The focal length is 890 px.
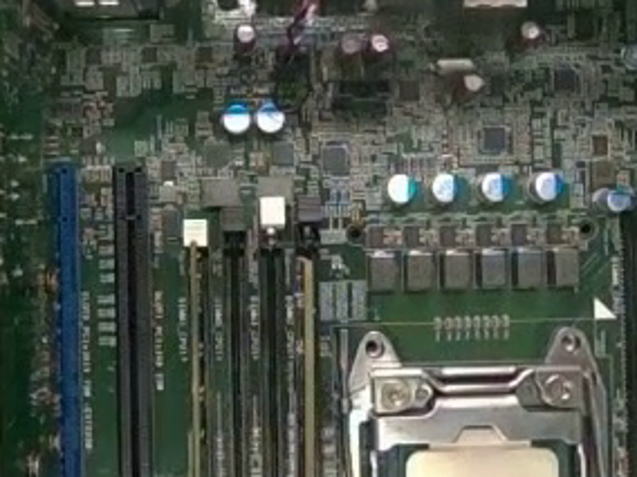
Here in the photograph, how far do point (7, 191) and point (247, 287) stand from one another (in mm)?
83

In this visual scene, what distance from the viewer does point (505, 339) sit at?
0.259m

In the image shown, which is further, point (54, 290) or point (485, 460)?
point (485, 460)

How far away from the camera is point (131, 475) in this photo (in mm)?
246

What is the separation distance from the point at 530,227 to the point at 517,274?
0.048 ft

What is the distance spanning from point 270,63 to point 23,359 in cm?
10.8

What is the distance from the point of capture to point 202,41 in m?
0.252

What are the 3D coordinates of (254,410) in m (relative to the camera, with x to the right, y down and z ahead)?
(-0.018, 0.048, 0.252)

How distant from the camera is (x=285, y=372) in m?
0.253

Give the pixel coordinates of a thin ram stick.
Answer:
(310, 372)

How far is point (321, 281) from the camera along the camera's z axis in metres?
0.254

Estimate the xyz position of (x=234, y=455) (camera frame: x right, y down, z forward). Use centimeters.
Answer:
(-2.4, 6.1, 25.1)

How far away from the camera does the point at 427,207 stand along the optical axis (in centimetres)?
25.7

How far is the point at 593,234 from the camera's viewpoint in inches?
10.29

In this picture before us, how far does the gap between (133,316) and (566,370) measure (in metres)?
0.123

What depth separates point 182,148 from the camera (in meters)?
0.251

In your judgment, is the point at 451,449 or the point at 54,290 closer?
the point at 54,290

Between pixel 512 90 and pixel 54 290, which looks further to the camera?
pixel 512 90
